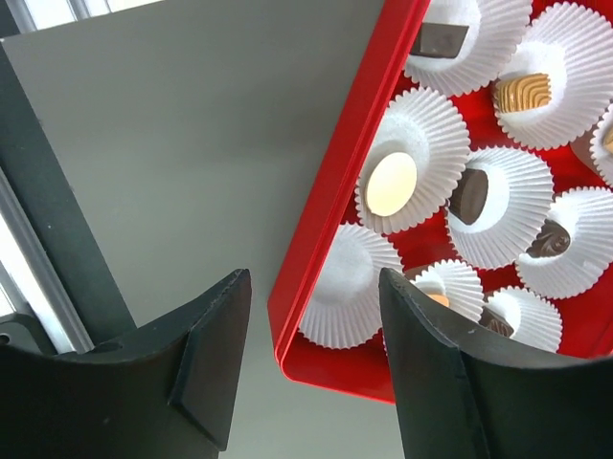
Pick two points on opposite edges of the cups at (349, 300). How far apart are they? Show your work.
Actual span ≈ 7.6 cm
Endpoints: (331, 348), (376, 234)
Apparent span = √((376 - 331)² + (348 - 234)²) = 123 px
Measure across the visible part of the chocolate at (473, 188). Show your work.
Actual span ≈ 3.1 cm
Endpoints: (459, 218), (483, 170)
Apparent span = √((483 - 459)² + (218 - 170)²) = 54 px
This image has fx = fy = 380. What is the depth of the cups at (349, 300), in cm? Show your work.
Distance = focal length · actual span / apparent span = 380 · 7.6 / 123 = 23.5 cm
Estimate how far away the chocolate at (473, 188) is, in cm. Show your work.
Distance = focal length · actual span / apparent span = 380 · 3.1 / 54 = 21.8 cm
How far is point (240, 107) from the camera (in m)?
0.21
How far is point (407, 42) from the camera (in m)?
0.16
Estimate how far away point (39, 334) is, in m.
0.23
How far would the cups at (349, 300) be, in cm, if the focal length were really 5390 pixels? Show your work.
Distance = focal length · actual span / apparent span = 5390 · 7.6 / 123 = 333.0 cm
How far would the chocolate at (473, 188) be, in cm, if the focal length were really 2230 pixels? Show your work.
Distance = focal length · actual span / apparent span = 2230 · 3.1 / 54 = 128.0 cm
